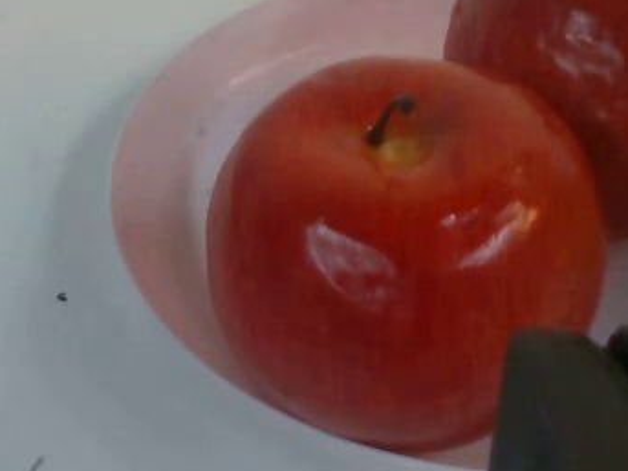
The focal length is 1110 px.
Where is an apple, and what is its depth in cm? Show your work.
Position in the image: (403, 215)
Edge pixels: (212, 194), (594, 309)
Apparent size = √((594 - 212)² + (309 - 194)²) = 399 px
Actual size ≈ 7.8 cm
Distance from the camera = focal length × actual size / apparent size = 1110 × 7.8 / 399 = 21.7 cm
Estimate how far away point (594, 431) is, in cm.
8.7
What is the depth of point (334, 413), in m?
0.214
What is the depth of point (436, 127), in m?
0.216
